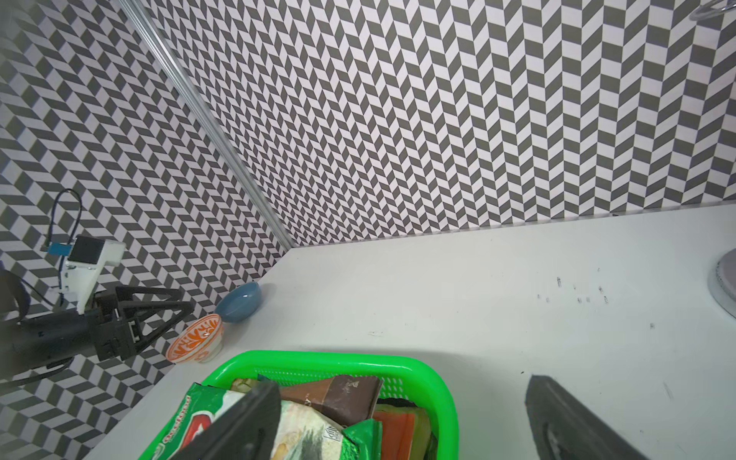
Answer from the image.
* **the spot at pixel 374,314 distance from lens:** 0.48 metres
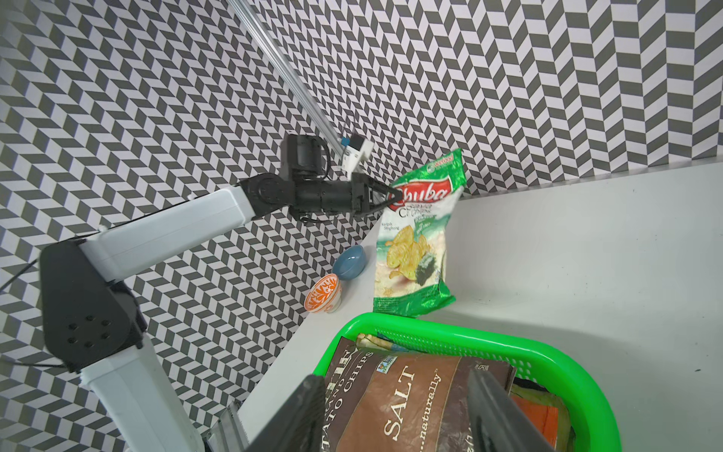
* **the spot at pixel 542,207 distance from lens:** 0.49 metres
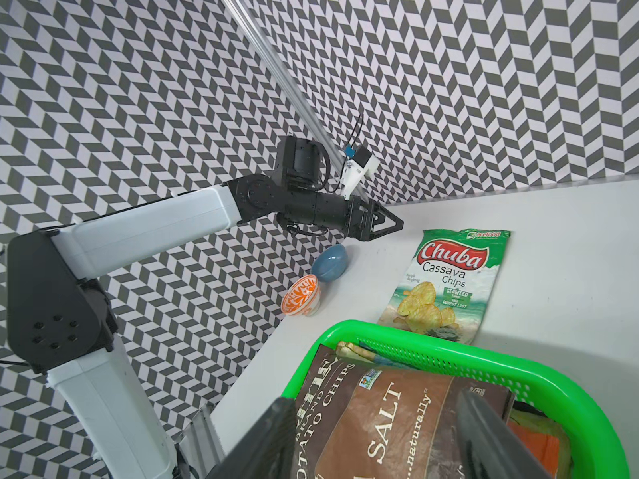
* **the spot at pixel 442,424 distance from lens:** 0.21 metres
